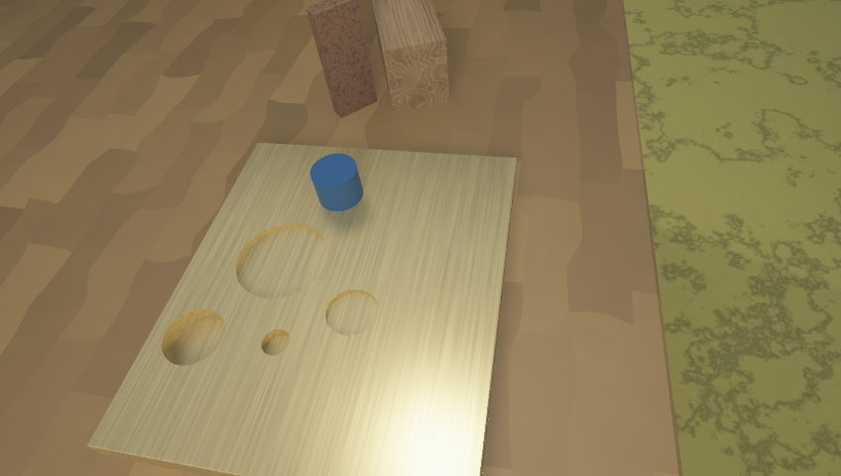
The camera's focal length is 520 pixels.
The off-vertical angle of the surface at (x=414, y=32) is 90 deg.
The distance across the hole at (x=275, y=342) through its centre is 13 mm.
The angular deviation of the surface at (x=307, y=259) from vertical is 90 deg.
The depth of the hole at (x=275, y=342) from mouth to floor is 7 mm.
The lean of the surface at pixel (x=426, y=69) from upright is 0 deg.
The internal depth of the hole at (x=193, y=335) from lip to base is 10 mm.
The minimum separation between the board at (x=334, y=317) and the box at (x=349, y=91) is 43 mm.
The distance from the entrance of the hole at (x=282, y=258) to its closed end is 4 mm.
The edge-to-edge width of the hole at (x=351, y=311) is 25 mm.
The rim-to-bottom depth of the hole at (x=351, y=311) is 3 mm.
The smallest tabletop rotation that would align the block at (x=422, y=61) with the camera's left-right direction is 81 deg.
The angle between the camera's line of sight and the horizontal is 51 deg.
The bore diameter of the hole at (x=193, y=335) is 30 mm.
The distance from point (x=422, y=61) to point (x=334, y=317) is 179 mm.
